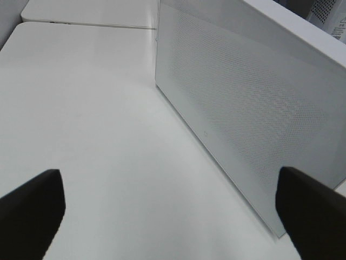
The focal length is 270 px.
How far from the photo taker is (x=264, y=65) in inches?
10.63

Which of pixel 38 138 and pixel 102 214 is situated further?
pixel 38 138

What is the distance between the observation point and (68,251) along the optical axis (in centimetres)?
32.7

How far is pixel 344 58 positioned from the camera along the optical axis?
20.9 cm

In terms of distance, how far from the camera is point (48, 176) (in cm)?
10.7

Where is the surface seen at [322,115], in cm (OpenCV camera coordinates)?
(13.0, -0.3, 23.2)

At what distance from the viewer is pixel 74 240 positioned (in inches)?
13.24

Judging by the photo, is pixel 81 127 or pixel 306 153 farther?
pixel 81 127

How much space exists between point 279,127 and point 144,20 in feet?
1.765

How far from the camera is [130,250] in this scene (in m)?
0.332

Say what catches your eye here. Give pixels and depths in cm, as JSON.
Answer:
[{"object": "microwave door", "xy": [243, 108], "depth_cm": 32.1}]

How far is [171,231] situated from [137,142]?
0.154m

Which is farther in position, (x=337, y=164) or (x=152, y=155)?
(x=152, y=155)

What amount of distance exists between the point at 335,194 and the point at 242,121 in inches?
9.48

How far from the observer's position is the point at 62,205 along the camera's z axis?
0.120m

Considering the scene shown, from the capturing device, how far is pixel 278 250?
34.4 cm

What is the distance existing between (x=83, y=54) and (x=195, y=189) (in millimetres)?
390

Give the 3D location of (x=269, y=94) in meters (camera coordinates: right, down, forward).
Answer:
(0.101, -0.024, 0.279)
